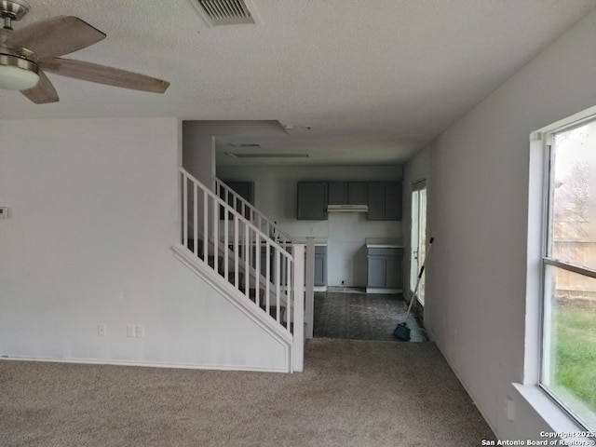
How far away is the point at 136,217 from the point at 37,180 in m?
1.09

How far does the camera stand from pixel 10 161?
378 centimetres

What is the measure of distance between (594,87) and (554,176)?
1.96 ft

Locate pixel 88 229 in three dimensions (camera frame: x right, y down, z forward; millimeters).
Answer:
(-2080, 60, 3740)

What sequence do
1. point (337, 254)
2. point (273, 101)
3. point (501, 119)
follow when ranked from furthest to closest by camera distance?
point (337, 254) > point (273, 101) > point (501, 119)

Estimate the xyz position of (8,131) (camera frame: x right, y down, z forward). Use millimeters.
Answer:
(-2876, -912, 3756)

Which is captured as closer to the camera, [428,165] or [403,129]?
[403,129]

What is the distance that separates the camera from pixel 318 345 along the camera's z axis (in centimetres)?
420

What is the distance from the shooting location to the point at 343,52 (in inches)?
80.4

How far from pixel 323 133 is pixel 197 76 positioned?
2.09 metres

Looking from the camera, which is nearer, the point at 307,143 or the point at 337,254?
the point at 307,143

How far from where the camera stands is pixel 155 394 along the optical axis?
3.09 metres

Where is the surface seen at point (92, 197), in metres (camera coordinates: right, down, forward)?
(-2.02, -0.25, 3.72)

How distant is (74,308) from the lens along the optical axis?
12.4 feet

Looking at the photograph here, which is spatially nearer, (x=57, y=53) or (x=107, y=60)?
(x=57, y=53)

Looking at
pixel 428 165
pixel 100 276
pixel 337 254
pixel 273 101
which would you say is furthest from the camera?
pixel 337 254

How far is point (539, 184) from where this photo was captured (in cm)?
211

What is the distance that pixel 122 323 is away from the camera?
12.3ft

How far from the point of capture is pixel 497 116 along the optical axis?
2578 millimetres

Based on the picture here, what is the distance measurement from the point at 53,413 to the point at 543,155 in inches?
146

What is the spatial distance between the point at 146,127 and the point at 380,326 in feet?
12.1

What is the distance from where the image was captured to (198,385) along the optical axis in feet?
10.7

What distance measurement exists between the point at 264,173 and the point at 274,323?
458 cm
